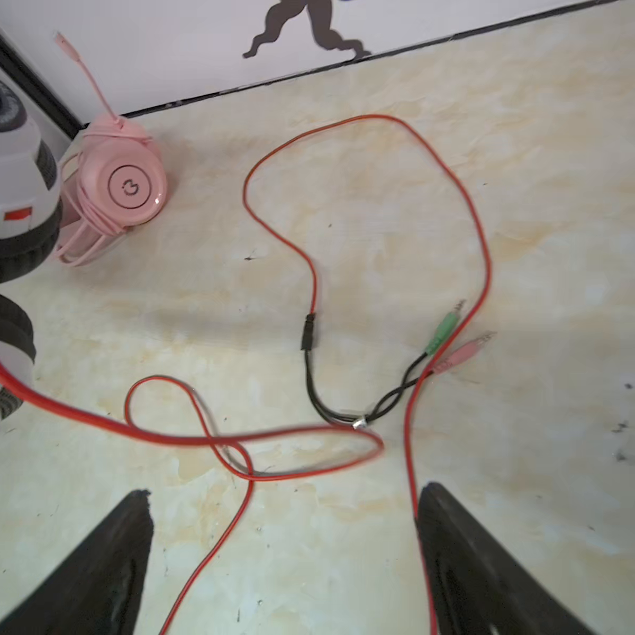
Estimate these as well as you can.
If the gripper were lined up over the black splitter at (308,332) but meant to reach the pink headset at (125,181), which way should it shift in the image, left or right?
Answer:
left
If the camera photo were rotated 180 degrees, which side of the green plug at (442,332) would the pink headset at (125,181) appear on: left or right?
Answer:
right
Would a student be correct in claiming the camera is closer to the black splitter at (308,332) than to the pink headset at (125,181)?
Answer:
yes
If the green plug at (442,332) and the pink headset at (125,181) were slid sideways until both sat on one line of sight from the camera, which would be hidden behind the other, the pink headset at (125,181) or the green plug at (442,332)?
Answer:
the pink headset
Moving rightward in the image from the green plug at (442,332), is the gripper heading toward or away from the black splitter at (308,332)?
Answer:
away from
